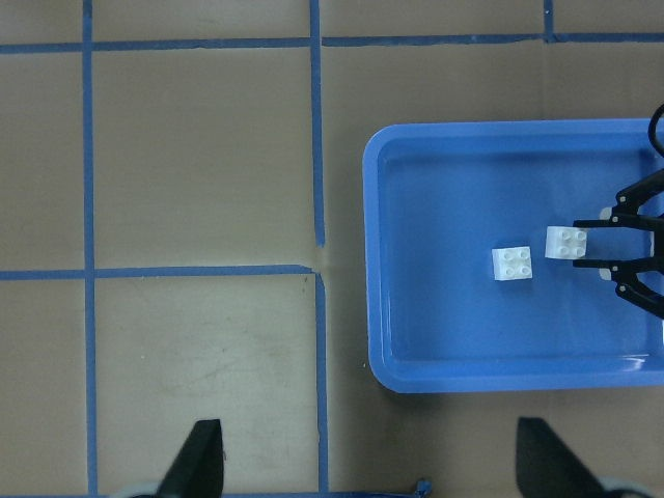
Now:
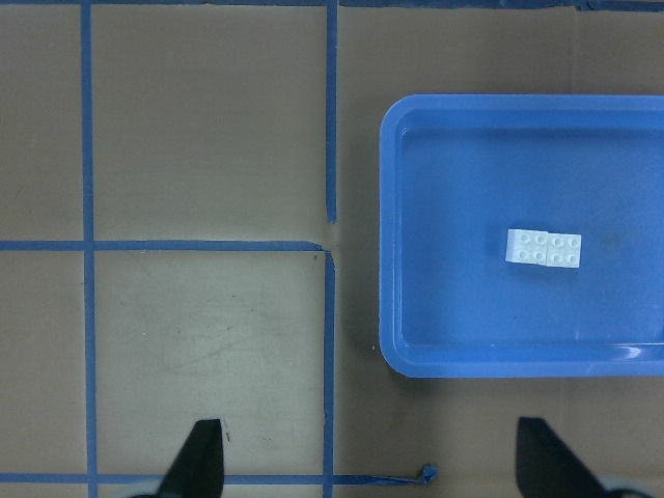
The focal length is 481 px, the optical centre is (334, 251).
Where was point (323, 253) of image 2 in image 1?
[313, 275]
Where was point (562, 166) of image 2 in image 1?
[539, 186]
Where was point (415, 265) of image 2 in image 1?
[402, 284]
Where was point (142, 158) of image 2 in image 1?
[141, 189]
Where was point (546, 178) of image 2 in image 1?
[524, 198]
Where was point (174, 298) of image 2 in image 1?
[172, 322]
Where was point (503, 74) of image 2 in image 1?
[478, 101]
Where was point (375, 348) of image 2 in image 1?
[365, 365]
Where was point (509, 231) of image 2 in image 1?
[493, 251]
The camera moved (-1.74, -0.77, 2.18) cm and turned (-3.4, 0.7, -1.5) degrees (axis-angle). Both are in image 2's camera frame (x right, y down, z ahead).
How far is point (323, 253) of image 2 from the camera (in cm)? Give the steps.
Match in image 1: (313, 275)
Lens distortion: small
With the camera's turn undone = (313, 275) rotated by (3.4, -0.7, 1.5) degrees = (307, 246)
Parallax in x = 307 - 323 = -16 px
Pixels from centre = 307 - 334 = -27 px
Depth = (focal length * move right - pixels from centre * move ahead) / parallax = (481 * (-1.74) - (-27) * 2.18) / (-16) = (-836.94 - (-58.86)) / (-16) = -778.08 / (-16) = 48.6 cm
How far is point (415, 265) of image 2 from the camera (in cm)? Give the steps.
Match in image 1: (402, 284)
Lens distortion: small
With the camera's turn undone = (402, 284) rotated by (3.4, -0.7, 1.5) degrees = (395, 257)
Parallax in x = 395 - 415 = -20 px
Pixels from centre = 395 - 334 = 61 px
Depth = (focal length * move right - pixels from centre * move ahead) / parallax = (481 * (-1.74) - 61 * 2.18) / (-20) = (-836.94 - 132.98) / (-20) = -969.92 / (-20) = 48.5 cm
